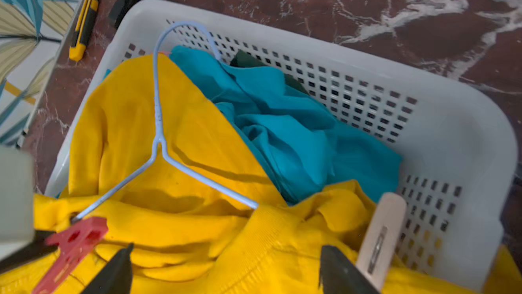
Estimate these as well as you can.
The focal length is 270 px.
How far left or right should I steer the arm to line up with the white basket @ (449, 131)? Give it in cm. Answer: 14.0 right
How far left or right should I steer the arm to line up with the yellow t-shirt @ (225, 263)? Give it in cm. Answer: 0.1 left
Does the hand have to go higher or lower in its camera image to point at the yellow t-shirt? Answer: down
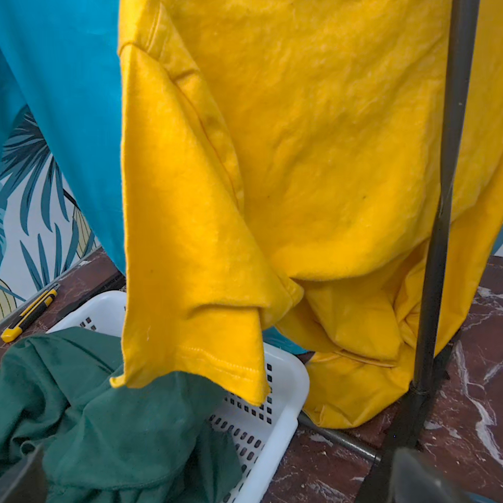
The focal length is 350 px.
How far left or right should I steer the arm to line up with the basket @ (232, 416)? Give it in cm. Answer: 1.4 right
